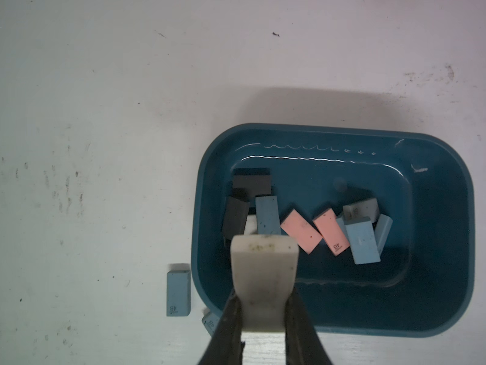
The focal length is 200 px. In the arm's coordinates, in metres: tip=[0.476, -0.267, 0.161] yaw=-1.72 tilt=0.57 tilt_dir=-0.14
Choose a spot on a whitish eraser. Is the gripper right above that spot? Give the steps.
Whitish eraser: at (263, 262)
Spot straight below the gripper: (265, 295)
Error right in the picture ~ -0.001 m
Error up in the picture ~ 0.019 m
Picture right, in the arm's axes = (cos(yaw), sin(yaw)) = (cos(-1.72), sin(-1.72)) = (-0.149, -0.989)
Picture up, in the arm's axes = (-sin(yaw), cos(yaw)) = (0.989, -0.149)
Move = error right * picture right + error up * picture up = -0.001 * (-0.149, -0.989) + 0.019 * (0.989, -0.149) = (0.019, -0.002) m
Goal = tip + move = (0.476, -0.267) + (0.019, -0.002) = (0.495, -0.269) m
Distance to move = sqrt(0.019**2 + (-0.002)**2) = 0.019 m
Lined up (within 0.02 m)? 0.019 < 0.02, so yes
